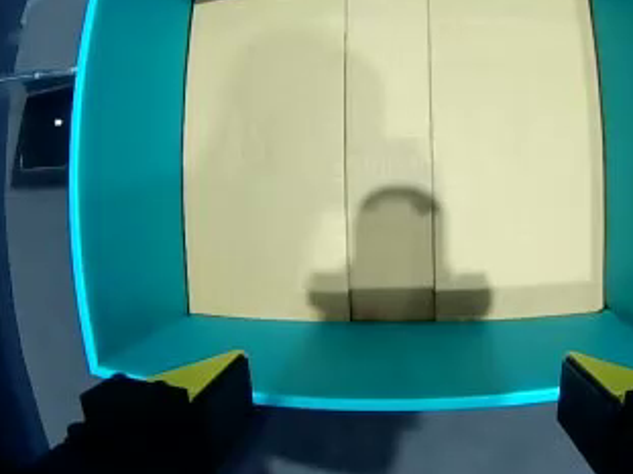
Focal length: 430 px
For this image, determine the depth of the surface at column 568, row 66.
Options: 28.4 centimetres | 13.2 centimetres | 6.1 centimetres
28.4 centimetres

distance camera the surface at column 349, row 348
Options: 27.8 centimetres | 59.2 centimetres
27.8 centimetres

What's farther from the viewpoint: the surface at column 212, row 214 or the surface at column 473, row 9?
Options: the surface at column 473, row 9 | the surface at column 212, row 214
the surface at column 212, row 214

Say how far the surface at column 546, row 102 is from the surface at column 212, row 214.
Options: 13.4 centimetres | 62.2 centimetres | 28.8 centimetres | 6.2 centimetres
28.8 centimetres

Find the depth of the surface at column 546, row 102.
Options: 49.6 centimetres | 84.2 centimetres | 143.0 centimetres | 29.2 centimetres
29.2 centimetres

